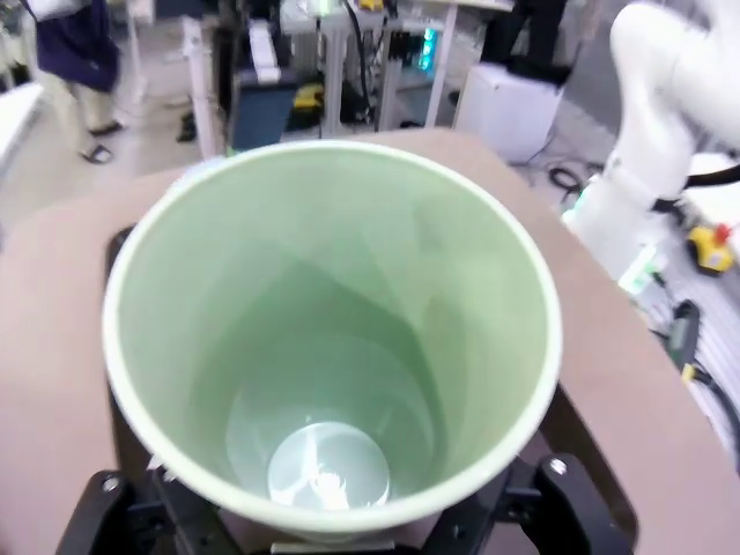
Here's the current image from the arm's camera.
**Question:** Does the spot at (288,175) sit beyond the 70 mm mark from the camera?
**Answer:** yes

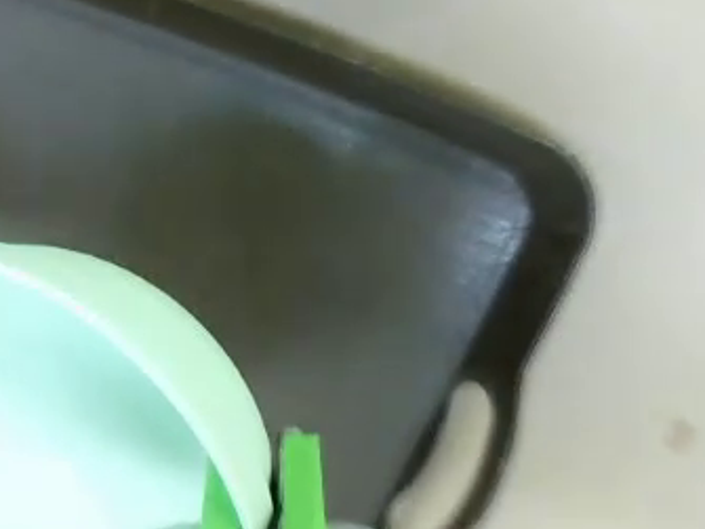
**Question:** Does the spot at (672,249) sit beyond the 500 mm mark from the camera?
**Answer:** no

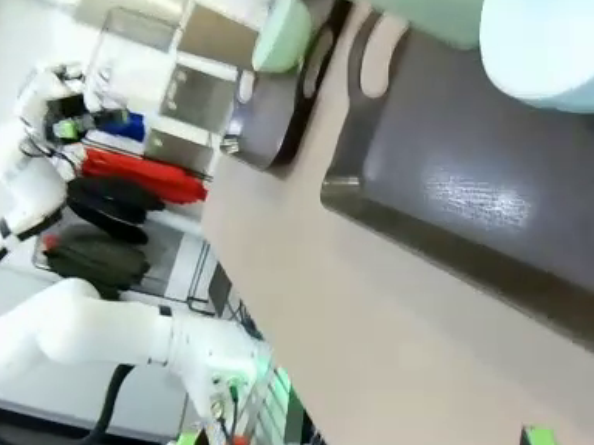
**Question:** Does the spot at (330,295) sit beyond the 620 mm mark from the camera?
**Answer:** no

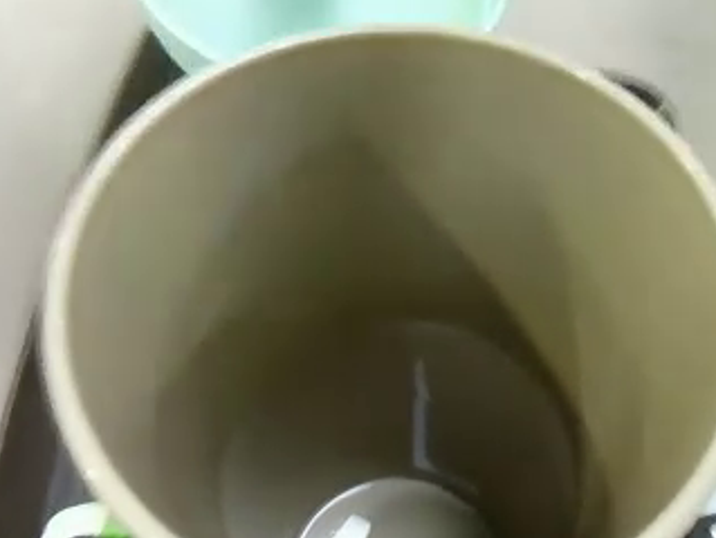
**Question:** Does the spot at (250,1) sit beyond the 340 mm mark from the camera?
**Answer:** no

